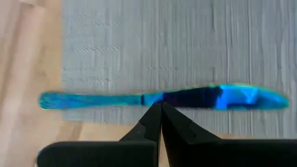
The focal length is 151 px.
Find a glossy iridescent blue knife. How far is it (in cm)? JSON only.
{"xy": [162, 98], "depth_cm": 13.1}
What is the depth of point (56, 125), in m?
0.161
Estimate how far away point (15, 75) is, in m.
0.179
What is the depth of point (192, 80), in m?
0.130
